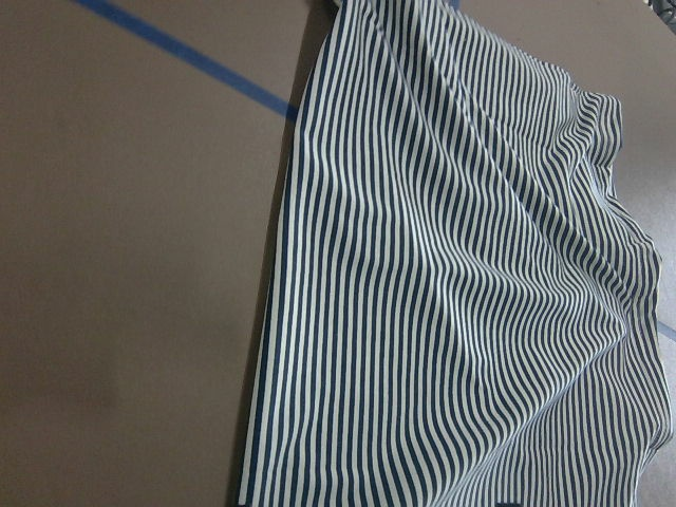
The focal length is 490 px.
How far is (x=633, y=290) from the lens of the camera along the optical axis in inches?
16.38

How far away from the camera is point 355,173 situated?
295 millimetres

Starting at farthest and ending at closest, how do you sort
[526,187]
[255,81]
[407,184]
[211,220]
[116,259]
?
1. [526,187]
2. [407,184]
3. [255,81]
4. [211,220]
5. [116,259]

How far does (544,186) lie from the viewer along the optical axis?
1.299 feet

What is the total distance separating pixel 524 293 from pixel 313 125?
0.185 metres

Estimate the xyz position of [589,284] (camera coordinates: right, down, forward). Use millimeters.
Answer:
(201, 23, 393)

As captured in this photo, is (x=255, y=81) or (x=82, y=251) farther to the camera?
(x=255, y=81)

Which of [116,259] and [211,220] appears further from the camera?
[211,220]

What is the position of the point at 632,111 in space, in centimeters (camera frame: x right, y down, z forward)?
(30.7, -15.2, 51.2)

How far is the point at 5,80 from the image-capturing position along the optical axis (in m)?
0.206

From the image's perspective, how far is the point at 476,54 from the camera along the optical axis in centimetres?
38.5

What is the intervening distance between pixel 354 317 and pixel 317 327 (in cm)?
2.5

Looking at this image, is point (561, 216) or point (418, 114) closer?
point (418, 114)

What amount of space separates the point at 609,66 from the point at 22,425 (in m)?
0.575

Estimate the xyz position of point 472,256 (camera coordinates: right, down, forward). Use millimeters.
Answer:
(91, 0, 335)

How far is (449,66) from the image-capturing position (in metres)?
0.346

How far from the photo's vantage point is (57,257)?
0.203 meters

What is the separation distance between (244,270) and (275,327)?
1.28 inches

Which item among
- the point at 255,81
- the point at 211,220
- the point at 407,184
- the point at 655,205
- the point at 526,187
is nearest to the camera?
the point at 211,220

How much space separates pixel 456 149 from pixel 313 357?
179 mm

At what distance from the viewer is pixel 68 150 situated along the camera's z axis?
214 mm

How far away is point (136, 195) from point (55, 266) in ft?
0.152

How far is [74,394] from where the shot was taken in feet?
0.646
